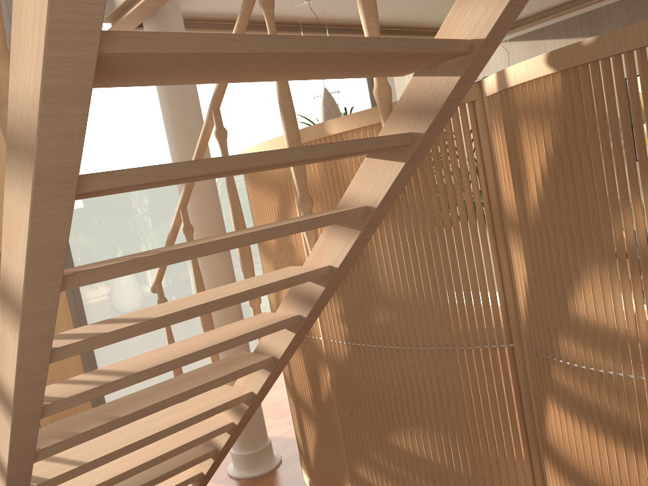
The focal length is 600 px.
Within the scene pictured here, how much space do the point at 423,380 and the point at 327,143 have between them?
962 mm

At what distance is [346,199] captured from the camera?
5.78 ft

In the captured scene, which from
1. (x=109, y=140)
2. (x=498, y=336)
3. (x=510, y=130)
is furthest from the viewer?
(x=109, y=140)

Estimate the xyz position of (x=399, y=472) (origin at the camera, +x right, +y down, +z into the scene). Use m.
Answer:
(0.26, 0.80, 2.08)

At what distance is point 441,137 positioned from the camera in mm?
1773

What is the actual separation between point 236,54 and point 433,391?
4.42ft

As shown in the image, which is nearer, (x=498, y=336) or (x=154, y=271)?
(x=498, y=336)

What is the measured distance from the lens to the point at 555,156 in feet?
4.75

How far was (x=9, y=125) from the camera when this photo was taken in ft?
3.05

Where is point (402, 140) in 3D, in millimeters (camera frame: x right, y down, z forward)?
(196, -256, 1497)

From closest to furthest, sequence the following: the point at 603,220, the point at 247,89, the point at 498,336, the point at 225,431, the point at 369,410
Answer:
the point at 603,220, the point at 498,336, the point at 369,410, the point at 225,431, the point at 247,89

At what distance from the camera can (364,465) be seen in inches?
87.3

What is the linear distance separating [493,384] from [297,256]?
0.87m

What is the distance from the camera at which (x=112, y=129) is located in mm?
4575

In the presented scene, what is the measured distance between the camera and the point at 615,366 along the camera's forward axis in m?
1.43

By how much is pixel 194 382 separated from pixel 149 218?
2887mm

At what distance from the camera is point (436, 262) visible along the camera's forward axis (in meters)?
1.84

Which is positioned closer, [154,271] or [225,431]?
[225,431]

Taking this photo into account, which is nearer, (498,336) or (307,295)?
(498,336)

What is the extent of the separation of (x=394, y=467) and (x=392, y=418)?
0.19 metres

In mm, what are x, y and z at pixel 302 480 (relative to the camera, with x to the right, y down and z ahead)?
(-108, 1196, 3003)

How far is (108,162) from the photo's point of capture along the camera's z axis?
4543 millimetres

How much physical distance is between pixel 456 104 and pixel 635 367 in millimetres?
748
